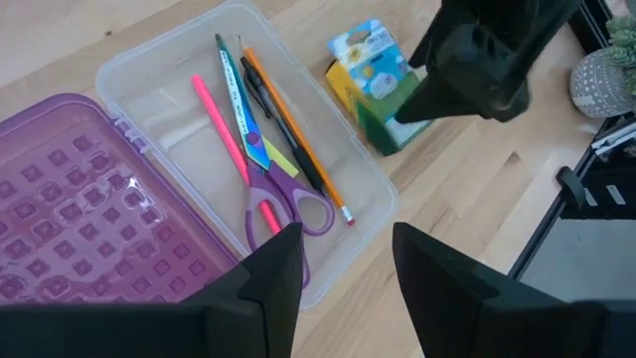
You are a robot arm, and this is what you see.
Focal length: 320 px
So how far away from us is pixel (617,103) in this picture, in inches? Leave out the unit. 16.2
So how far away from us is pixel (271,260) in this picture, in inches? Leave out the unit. 3.0
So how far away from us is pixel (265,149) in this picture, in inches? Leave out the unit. 10.1
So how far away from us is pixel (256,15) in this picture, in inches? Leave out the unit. 10.1
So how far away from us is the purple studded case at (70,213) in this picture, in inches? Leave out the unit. 8.4
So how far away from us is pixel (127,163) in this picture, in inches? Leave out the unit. 9.1
